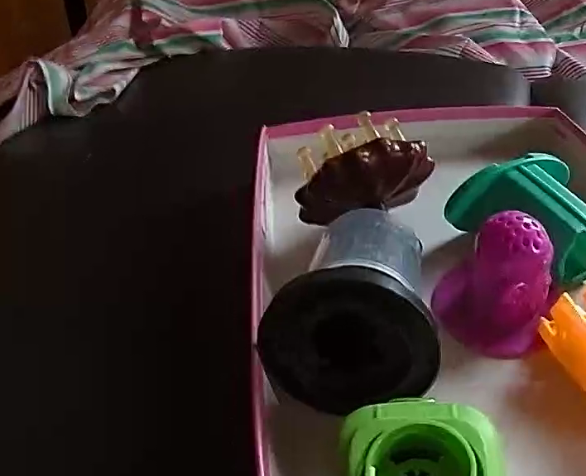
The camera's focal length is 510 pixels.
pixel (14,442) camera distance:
194 millimetres.
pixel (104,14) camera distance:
691 millimetres.
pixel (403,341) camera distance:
152 millimetres.
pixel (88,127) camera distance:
467 millimetres.
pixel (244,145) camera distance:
370 millimetres.
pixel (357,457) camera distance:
111 millimetres.
